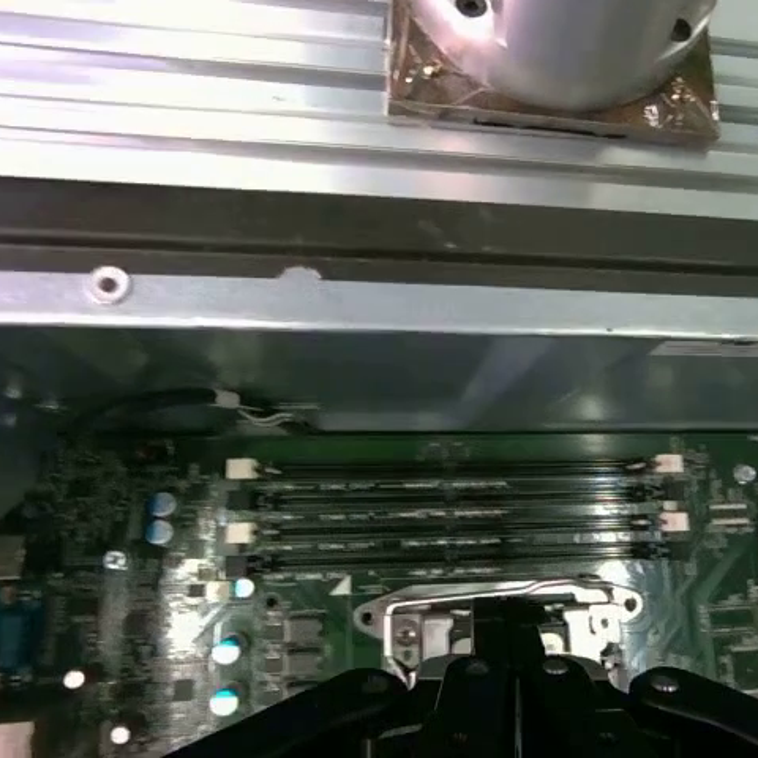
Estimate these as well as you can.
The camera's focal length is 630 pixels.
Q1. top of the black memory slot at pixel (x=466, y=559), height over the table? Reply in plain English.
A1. Its top is 0.020 metres up.

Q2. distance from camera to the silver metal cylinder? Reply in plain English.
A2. 0.259 metres.

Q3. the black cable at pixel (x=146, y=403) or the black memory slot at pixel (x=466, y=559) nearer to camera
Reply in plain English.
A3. The black cable is closer to the camera.

